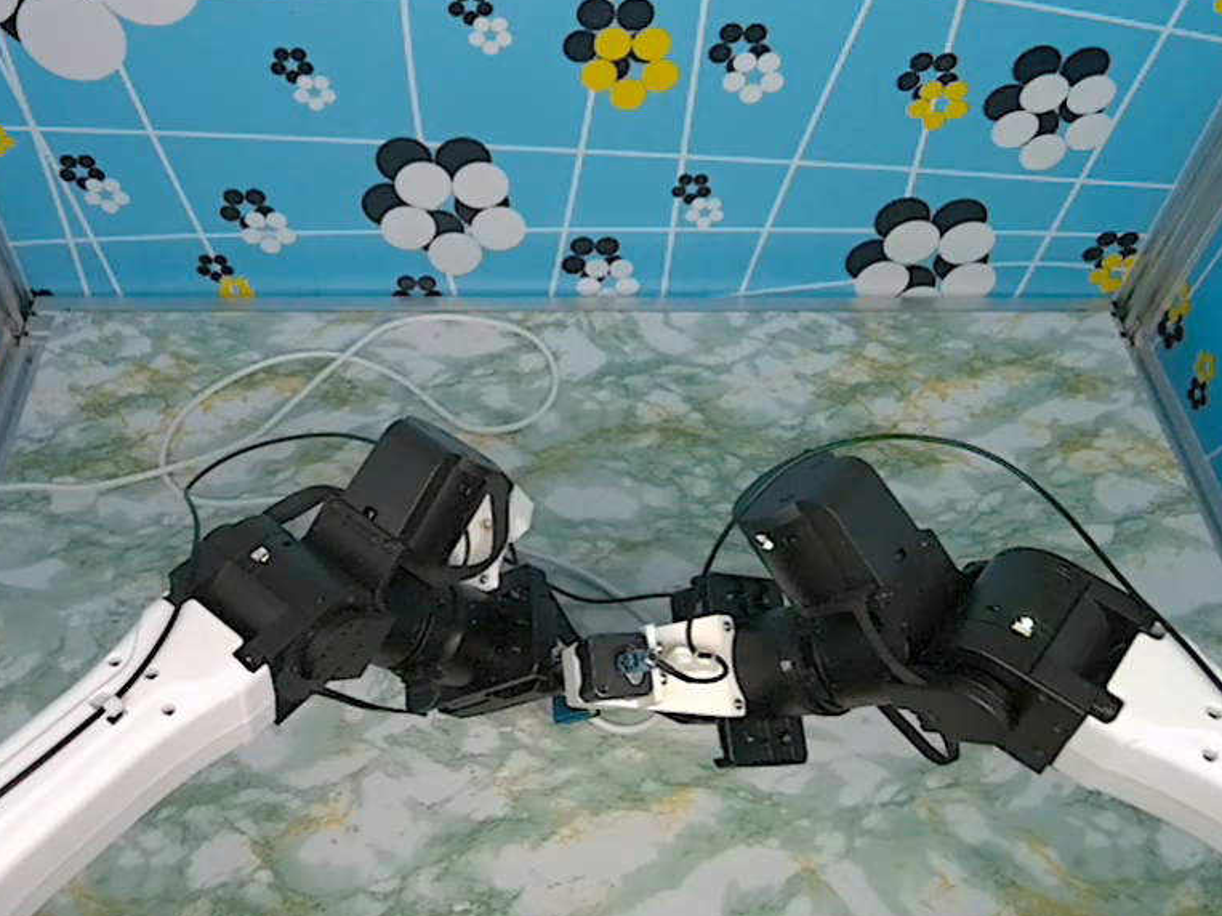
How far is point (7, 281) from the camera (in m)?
1.217
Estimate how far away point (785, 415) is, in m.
1.143
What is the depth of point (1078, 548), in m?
1.040
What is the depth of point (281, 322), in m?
1.225
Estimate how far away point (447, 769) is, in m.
0.914
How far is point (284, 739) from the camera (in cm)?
93.7
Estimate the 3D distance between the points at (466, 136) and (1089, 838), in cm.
78.6
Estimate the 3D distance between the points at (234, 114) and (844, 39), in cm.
55.6
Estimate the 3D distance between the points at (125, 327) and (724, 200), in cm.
62.3
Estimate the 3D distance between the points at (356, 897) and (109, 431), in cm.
50.7
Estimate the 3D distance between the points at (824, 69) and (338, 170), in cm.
46.3
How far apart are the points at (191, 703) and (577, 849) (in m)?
0.482
